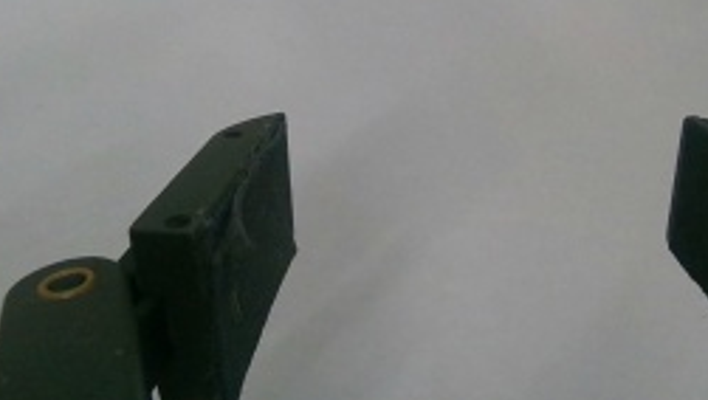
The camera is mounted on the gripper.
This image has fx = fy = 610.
Q: Is distance camera to the point at (669, 364) smaller than 4 inches?
A: No.
Q: Find the distance between the point at (492, 339) and the camera. I need it in inches. No need to be exact. Tell me briefly.
A: The camera depth at the point at (492, 339) is 7 inches.
Q: Does the point at (466, 97) lie beyond 13 inches of the camera?
A: No.
Q: Estimate how far from the lens the point at (362, 215) is. I need it in inches. No need to be exact. Tell me briefly.
A: The point at (362, 215) sits 7 inches from the camera.
Q: Based on this photo, what's the distance between the point at (669, 364) and the point at (650, 63) (inches)? No need to be exact. Answer in a sentence.
A: Between the point at (669, 364) and the point at (650, 63), the distance is 5 inches.
Q: Looking from the camera, how much further away is the point at (650, 63) than the point at (686, 319) (inches)? No need to be exact. Answer in a sentence.
A: Measured from the camera, the point at (650, 63) sits behind the point at (686, 319) by 2 inches.
Q: How far away does the point at (40, 150) sit from the point where this was shot (inches)? No need to be exact. Answer in a sentence.
A: The camera sees the point at (40, 150) at a depth of 7 inches.
